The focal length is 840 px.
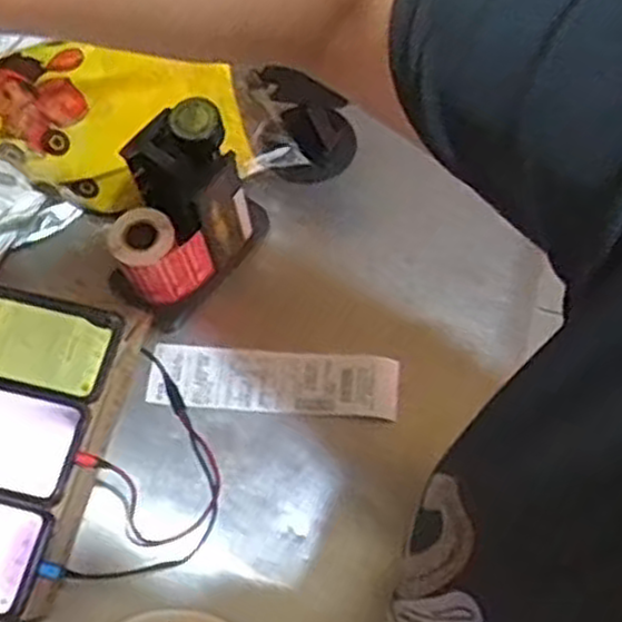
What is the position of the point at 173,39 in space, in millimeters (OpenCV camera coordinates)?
(-50, -98, 299)

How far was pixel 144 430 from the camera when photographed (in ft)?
2.357

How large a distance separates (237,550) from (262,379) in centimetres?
14.0

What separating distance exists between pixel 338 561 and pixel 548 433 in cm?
40.4

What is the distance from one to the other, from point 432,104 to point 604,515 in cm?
15.5

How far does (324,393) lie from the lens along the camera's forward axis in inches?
28.18

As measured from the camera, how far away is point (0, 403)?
2.062 feet

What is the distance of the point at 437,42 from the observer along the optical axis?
0.904 feet

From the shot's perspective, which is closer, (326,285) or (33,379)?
(33,379)

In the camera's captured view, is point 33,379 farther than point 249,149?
No

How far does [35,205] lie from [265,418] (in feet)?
0.962

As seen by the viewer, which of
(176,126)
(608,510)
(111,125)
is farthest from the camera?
(111,125)

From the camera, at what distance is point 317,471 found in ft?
2.272

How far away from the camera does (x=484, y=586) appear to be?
1.126ft

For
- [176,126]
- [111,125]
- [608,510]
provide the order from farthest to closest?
[111,125] → [176,126] → [608,510]

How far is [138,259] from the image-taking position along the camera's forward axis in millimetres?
673

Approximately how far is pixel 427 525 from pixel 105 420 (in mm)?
340

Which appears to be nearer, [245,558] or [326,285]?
[245,558]

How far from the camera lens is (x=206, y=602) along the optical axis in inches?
26.72

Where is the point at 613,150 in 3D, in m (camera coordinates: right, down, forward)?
(0.100, -0.053, 0.275)

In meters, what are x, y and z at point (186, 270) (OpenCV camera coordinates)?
(-0.105, -0.034, 0.709)

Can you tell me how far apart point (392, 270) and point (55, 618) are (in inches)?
15.93

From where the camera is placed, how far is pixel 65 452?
0.615 meters
